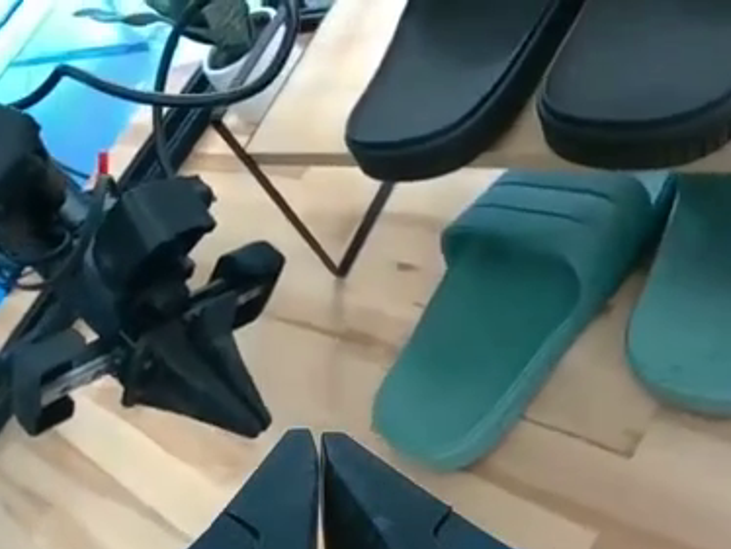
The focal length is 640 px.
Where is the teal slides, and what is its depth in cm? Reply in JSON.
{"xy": [518, 315], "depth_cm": 39.1}
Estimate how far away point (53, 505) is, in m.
0.588
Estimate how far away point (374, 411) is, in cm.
41.3
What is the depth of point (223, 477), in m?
0.493
